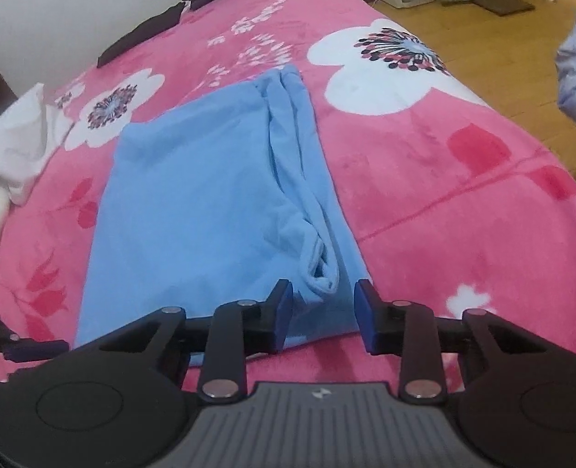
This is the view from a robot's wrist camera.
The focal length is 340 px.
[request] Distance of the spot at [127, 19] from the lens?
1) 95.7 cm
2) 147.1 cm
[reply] 2)
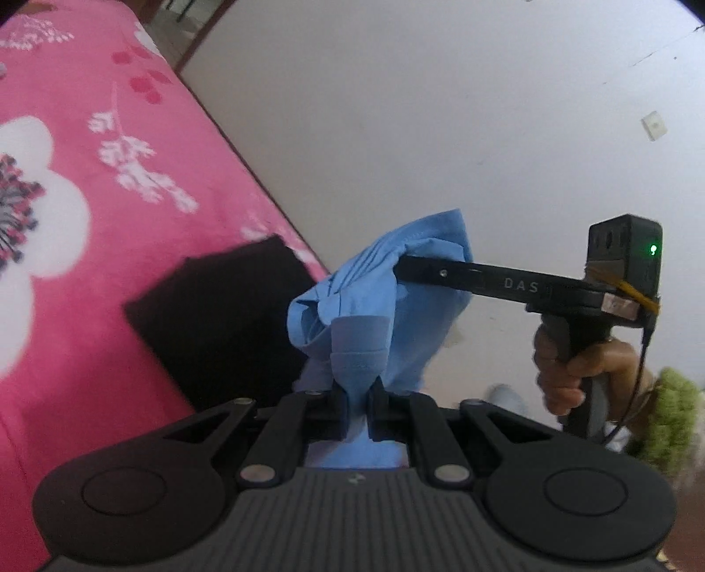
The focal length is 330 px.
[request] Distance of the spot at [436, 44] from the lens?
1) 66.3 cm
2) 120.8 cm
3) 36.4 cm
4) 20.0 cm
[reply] 1)
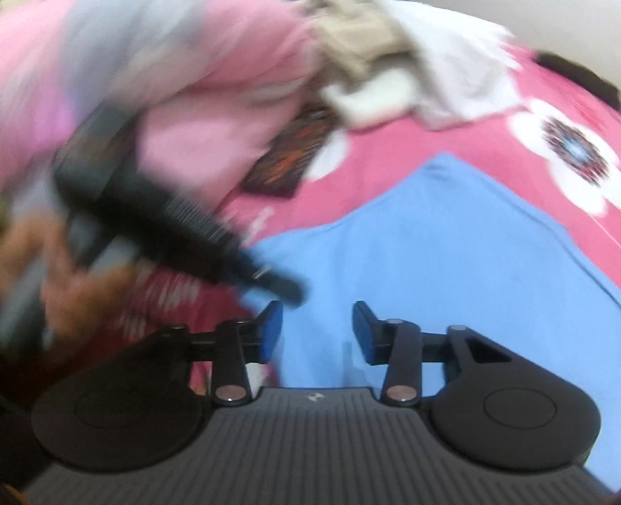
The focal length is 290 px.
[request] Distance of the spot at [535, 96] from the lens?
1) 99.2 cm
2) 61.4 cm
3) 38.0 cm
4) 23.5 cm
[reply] 3)
